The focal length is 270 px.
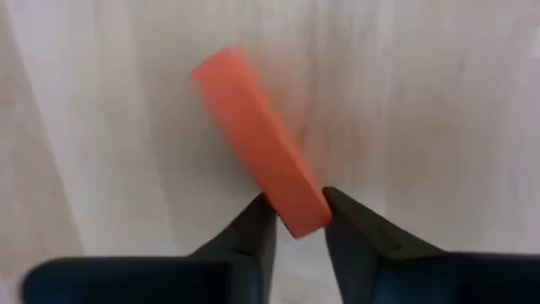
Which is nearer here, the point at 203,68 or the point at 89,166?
the point at 203,68

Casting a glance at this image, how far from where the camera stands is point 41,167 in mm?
117

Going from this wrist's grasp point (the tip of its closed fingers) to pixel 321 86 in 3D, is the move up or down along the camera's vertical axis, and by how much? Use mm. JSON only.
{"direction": "up", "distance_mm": 43}

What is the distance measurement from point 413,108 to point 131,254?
13.6cm

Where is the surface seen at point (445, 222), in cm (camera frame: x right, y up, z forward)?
(7.1, -2.8, 11.1)

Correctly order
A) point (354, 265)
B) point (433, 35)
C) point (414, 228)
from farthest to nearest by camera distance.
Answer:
1. point (414, 228)
2. point (433, 35)
3. point (354, 265)

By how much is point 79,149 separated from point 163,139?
0.121ft

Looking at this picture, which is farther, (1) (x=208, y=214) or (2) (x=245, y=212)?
(1) (x=208, y=214)

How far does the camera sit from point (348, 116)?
10.2 cm

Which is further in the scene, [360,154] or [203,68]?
[360,154]

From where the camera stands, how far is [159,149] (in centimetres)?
11.1

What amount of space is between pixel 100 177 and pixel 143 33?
6.2 cm

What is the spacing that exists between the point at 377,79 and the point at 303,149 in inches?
1.45

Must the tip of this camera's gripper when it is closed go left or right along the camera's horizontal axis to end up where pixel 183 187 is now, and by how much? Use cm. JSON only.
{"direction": "left", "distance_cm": 4.7}

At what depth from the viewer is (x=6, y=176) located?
0.12 meters

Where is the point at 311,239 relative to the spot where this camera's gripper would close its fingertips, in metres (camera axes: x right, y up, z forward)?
(0.007, -0.019, 0.009)

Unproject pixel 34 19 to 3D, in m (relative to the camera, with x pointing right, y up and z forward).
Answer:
(-0.087, 0.049, 0.100)

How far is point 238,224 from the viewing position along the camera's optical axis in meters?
0.07

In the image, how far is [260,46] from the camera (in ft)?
0.32

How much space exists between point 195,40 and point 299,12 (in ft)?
0.12

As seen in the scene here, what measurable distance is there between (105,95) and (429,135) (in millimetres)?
125

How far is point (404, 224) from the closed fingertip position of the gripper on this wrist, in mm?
46

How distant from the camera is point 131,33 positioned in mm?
99

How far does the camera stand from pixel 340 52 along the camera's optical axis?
9.6cm

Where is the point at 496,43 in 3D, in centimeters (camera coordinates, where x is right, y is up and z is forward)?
(7.6, 3.7, 9.2)

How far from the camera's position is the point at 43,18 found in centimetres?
9.9

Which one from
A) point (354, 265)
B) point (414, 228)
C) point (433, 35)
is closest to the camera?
point (354, 265)
